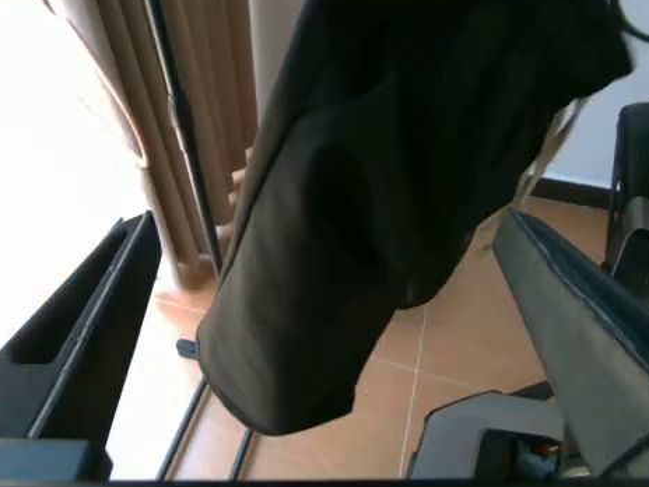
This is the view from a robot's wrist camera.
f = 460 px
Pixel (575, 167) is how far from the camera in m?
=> 1.58 metres
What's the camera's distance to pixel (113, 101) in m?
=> 1.00 metres
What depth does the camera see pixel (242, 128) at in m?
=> 1.39 metres
